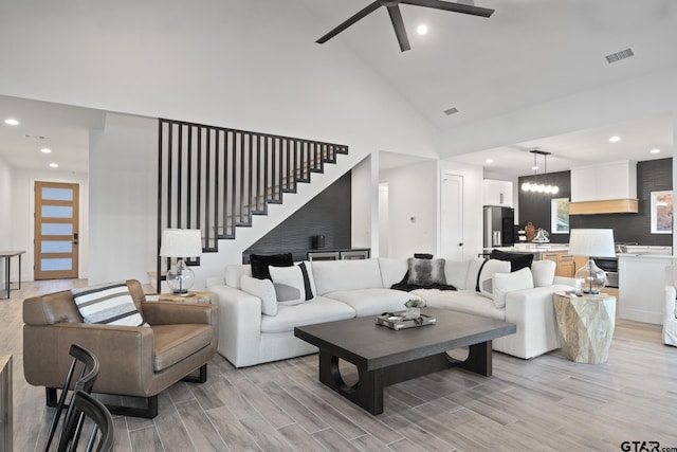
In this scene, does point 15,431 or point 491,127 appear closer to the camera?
point 15,431

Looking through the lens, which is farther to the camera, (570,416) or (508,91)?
(508,91)

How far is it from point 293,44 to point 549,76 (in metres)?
3.72

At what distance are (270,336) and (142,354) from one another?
132 centimetres

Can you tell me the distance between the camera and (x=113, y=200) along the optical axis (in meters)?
6.05

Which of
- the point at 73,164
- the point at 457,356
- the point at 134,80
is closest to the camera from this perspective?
the point at 457,356

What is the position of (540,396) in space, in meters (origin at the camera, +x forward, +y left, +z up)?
(2.80, -1.44, -1.22)

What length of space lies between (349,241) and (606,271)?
16.6ft

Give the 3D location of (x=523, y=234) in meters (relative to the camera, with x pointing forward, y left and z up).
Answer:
(9.88, -4.66, -0.21)

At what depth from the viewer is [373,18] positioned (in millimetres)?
5750

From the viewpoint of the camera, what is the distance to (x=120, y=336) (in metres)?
2.37

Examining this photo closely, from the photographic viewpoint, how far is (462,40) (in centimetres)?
541

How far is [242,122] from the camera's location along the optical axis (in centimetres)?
559

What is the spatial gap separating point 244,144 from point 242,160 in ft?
2.65

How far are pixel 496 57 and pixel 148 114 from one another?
470cm

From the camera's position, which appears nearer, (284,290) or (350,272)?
(284,290)

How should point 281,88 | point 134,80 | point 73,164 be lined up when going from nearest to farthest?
point 134,80, point 281,88, point 73,164

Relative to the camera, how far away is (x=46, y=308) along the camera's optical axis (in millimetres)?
2484

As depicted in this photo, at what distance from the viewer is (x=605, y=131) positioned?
5.52 metres

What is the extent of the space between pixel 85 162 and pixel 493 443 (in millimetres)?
8585

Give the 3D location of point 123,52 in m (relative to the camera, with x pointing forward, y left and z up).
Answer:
(4.64, 2.55, 2.06)

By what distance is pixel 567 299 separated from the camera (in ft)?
11.8

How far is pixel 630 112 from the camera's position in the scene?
497 cm
